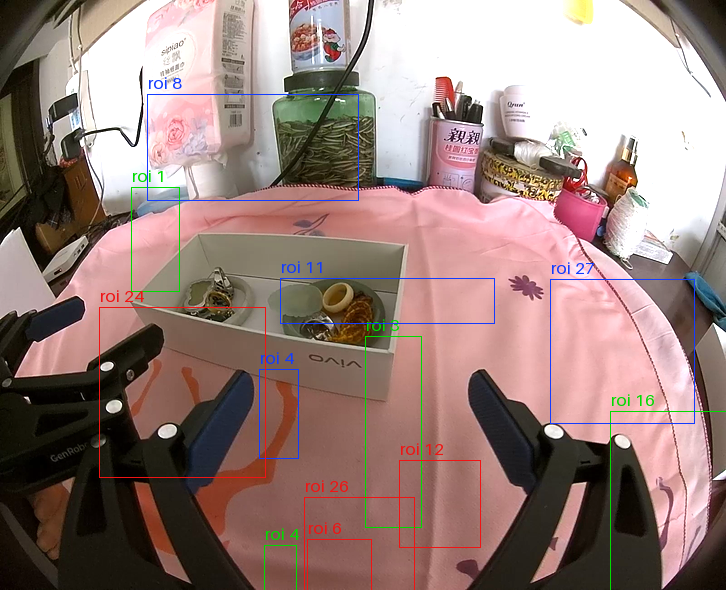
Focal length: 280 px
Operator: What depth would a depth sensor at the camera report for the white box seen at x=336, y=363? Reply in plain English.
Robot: 5.3 inches.
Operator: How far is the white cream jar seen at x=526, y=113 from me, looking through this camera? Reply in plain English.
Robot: Approximately 8.6 inches.
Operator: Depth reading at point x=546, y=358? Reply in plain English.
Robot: 6.4 inches, roughly.
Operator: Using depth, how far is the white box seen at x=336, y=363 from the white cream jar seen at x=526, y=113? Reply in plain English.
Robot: I get 12.6 inches.
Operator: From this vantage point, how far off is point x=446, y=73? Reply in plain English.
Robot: I'd say 9.9 inches.
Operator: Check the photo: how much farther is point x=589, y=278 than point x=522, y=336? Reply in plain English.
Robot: Just about 1.6 inches.
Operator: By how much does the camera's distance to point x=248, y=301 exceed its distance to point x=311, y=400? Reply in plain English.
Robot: Something like 2.2 inches.
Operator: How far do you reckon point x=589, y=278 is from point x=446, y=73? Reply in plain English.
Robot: Close to 11.5 inches.
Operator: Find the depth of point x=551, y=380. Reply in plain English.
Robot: The camera is 5.8 inches from point x=551, y=380.
